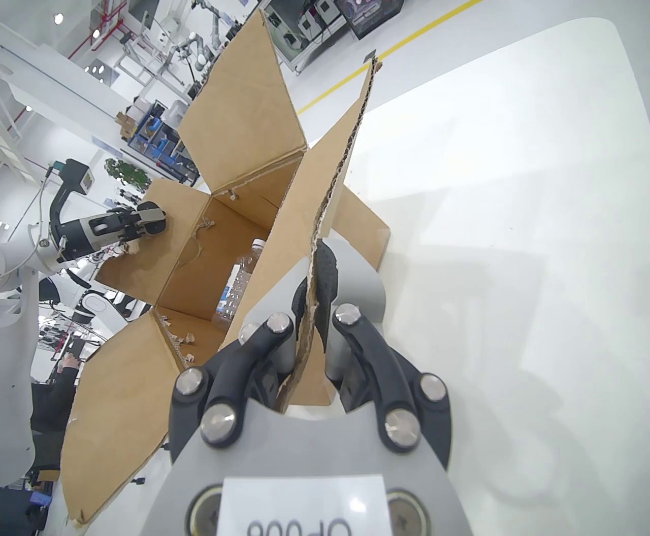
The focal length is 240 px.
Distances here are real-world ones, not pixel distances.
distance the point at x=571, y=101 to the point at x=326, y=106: 7.6 feet
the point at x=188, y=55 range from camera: 13.0 feet
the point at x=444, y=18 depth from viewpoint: 4.9 feet
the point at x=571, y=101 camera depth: 0.7 feet
